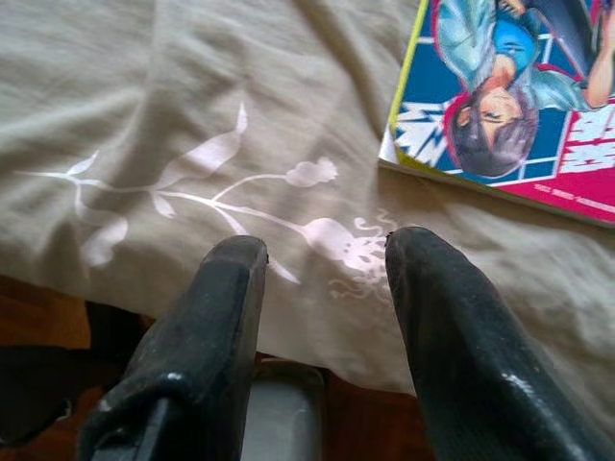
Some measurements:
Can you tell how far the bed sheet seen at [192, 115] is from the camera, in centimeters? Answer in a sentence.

The camera depth at the bed sheet seen at [192, 115] is 21.9cm.

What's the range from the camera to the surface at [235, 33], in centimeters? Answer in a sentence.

Judging by eye, the surface at [235, 33] is 22.2cm from the camera.

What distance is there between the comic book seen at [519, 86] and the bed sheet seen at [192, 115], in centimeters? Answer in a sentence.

The vector from the comic book seen at [519, 86] to the bed sheet seen at [192, 115] has a length of 18.8cm.

